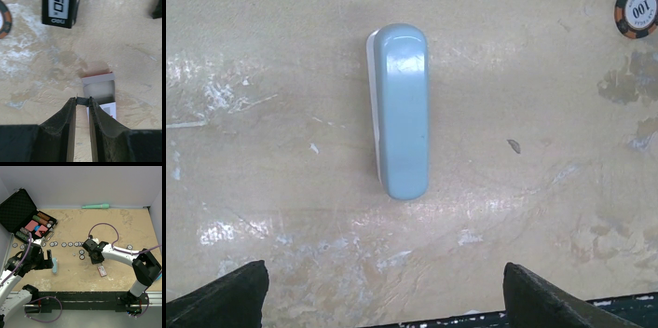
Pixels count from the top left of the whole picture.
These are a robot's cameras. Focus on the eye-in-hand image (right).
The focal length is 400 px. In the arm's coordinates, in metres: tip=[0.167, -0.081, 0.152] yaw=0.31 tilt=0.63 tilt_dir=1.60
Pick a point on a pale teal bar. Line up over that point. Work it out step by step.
Pale teal bar: at (400, 107)
Going straight down, the gripper lands at: (353, 190)
Error right in the picture: about 0.024 m
Error up in the picture: about 0.058 m
Picture right, in the arm's axes = (cos(yaw), sin(yaw)) = (cos(0.31), sin(0.31)) = (0.952, 0.305)
Picture up, in the arm's axes = (-sin(yaw), cos(yaw)) = (-0.305, 0.952)
Move = error right * picture right + error up * picture up = 0.024 * (0.952, 0.305) + 0.058 * (-0.305, 0.952) = (0.005, 0.063) m
Target = tip + move = (0.167, -0.081) + (0.005, 0.063) = (0.172, -0.018) m
Length of the move = sqrt(0.005^2 + 0.063^2) = 0.063 m
Lined up before moving (within 0.02 m)? 0.063 >= 0.02, so no
